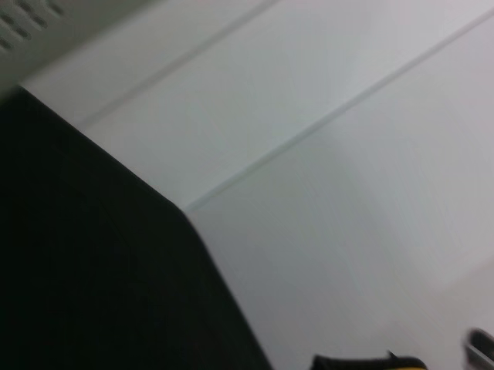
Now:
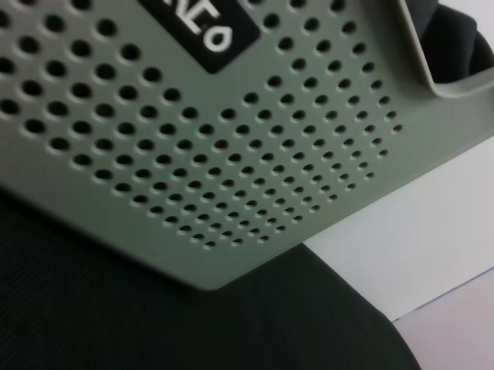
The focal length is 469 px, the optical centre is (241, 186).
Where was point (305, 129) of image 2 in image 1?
out of view
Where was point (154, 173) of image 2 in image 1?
out of view
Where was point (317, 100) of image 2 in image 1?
out of view
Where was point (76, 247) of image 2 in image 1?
out of view
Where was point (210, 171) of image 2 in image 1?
out of view
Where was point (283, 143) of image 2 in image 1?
out of view
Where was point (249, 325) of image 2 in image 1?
out of view
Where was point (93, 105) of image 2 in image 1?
out of view
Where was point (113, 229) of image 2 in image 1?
out of view
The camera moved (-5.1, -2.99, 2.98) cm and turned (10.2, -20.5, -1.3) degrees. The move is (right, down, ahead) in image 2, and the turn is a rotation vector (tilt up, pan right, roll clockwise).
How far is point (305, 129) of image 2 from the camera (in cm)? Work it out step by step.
Match in image 1: out of view, so can't triangulate
Depth ≈ 18.8 cm
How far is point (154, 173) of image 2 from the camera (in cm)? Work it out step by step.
Match in image 1: out of view, so can't triangulate
Depth ≈ 17.9 cm
